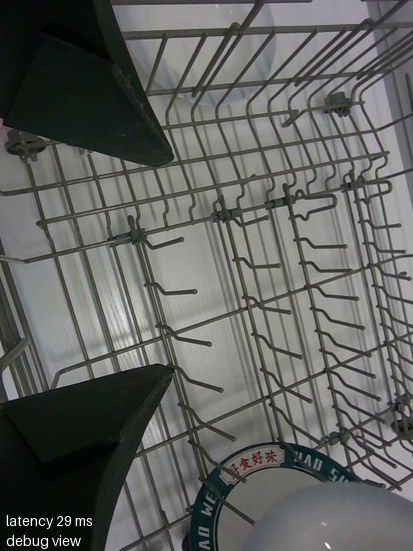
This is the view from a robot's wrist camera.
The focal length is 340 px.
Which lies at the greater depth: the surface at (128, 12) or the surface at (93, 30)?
the surface at (128, 12)
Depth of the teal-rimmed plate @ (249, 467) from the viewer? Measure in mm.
374 millimetres
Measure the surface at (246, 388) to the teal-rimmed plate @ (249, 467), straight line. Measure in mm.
85 millimetres
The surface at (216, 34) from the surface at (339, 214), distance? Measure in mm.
278 millimetres
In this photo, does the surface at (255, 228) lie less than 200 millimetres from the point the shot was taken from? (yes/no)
no
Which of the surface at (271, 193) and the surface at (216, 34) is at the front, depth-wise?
the surface at (216, 34)
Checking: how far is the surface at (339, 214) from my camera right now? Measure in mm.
446 millimetres
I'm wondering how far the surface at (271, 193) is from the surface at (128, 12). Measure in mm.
248 millimetres
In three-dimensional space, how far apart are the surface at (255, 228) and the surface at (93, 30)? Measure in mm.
344 millimetres
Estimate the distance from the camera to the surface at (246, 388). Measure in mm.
405 millimetres
